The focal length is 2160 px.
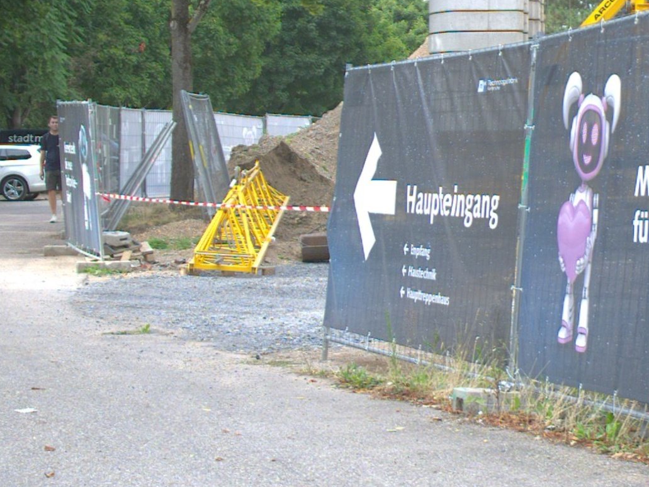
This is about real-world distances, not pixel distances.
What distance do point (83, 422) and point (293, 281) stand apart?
11.7 m

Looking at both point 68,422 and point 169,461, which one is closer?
point 169,461

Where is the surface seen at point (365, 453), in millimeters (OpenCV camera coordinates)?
(195, 1000, 10363)

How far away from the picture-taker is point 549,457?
10.0 meters

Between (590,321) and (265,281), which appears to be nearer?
(590,321)

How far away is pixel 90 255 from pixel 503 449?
18.1 meters

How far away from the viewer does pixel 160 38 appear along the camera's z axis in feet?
259

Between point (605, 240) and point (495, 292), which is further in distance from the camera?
point (495, 292)

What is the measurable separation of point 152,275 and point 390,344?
426 inches

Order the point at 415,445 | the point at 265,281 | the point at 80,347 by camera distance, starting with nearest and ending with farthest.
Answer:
1. the point at 415,445
2. the point at 80,347
3. the point at 265,281

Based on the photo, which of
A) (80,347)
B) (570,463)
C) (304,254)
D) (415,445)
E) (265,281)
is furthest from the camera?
(304,254)

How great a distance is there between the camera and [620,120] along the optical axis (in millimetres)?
10223

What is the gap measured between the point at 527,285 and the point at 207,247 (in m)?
16.7

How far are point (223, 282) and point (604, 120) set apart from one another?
13.0 metres

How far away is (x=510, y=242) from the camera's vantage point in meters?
11.8

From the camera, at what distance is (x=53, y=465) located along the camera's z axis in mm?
10028

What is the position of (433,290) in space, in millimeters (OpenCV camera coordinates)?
(657, 280, 12971)

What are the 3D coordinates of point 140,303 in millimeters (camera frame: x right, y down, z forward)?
(-1767, 577, 20815)

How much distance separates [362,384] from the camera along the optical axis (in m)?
13.0

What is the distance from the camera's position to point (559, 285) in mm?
10895

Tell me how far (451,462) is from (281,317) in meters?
9.80

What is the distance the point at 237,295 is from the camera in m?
21.6

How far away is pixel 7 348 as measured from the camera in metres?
16.4
